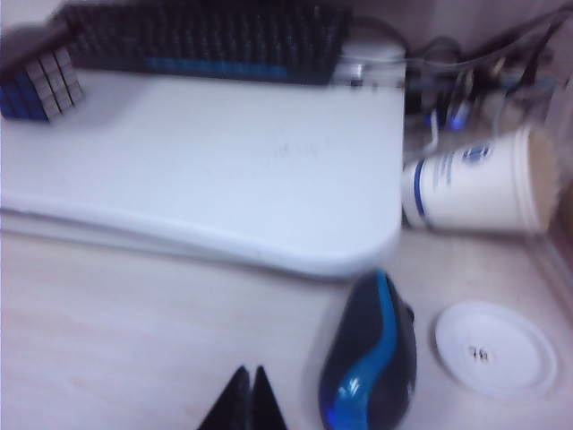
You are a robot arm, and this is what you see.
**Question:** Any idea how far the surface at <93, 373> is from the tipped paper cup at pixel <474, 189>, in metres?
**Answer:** The distance from the surface at <93, 373> to the tipped paper cup at pixel <474, 189> is 0.281 metres.

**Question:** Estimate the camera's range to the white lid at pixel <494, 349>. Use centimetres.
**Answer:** The white lid at pixel <494, 349> is at a depth of 25.4 centimetres.

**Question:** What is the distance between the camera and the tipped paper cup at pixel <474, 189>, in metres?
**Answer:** The tipped paper cup at pixel <474, 189> has a depth from the camera of 0.291 metres.

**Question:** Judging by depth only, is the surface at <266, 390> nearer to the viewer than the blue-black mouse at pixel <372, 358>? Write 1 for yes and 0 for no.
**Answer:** 1

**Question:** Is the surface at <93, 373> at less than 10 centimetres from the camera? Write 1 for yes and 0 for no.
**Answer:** 0

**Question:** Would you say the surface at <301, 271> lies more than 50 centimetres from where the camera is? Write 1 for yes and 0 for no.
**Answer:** 0

